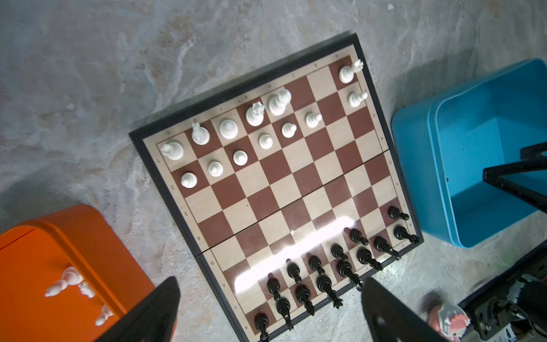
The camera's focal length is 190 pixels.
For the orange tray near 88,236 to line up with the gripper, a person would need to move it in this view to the right.
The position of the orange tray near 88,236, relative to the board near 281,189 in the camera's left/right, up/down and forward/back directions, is 19cm to the left, 4cm down and 5cm back.
